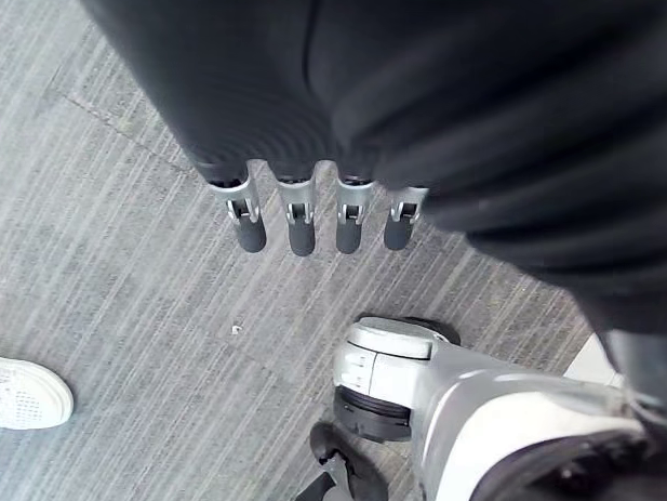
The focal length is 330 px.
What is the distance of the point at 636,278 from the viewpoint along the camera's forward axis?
72mm

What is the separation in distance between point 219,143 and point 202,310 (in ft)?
1.78

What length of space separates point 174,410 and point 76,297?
0.847 ft

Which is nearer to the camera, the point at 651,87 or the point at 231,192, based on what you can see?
the point at 651,87

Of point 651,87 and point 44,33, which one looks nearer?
point 651,87

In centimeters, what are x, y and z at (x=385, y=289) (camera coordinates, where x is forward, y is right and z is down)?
(56.2, 9.2, 6.8)

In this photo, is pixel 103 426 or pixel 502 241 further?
pixel 103 426

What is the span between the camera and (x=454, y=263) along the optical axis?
1.818 ft

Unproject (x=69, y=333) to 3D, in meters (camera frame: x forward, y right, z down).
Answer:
(0.582, -0.454, 0.144)

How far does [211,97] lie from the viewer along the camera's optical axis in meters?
0.07

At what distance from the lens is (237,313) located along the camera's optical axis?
575 millimetres

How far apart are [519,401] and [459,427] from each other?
3.4cm

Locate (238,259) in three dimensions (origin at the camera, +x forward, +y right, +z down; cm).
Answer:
(56.8, -16.1, 1.5)

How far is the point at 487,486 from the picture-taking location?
14.0 centimetres

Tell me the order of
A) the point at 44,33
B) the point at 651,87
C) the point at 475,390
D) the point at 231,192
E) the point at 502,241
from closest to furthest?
the point at 651,87
the point at 502,241
the point at 231,192
the point at 475,390
the point at 44,33

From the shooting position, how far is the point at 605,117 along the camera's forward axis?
0.208 feet

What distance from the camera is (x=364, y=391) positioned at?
30.0 centimetres

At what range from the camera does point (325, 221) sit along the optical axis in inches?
22.04

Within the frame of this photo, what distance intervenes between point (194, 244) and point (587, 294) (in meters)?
0.57

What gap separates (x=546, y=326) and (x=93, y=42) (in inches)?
35.03

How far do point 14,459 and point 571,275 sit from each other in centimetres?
90.5

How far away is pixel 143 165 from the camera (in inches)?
22.09

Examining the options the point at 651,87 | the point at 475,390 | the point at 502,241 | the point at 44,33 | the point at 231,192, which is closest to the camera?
the point at 651,87
